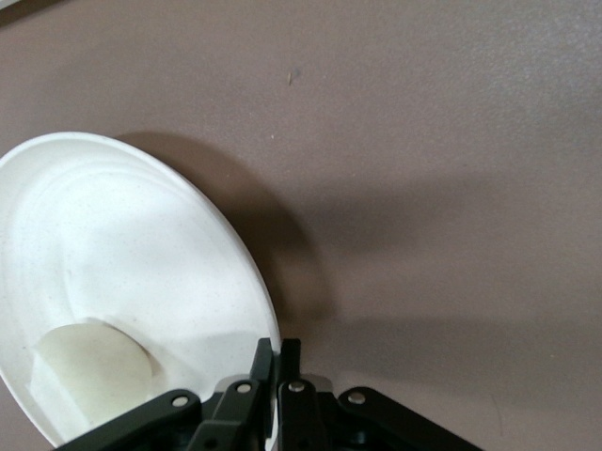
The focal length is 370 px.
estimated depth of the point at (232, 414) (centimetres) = 10.1
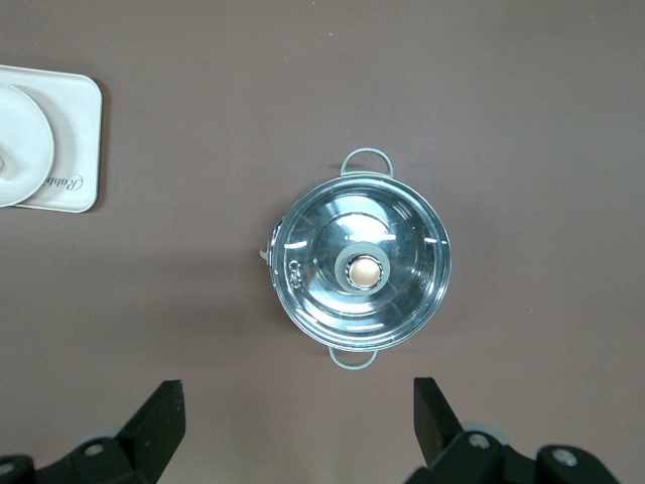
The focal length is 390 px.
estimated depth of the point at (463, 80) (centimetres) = 62.6
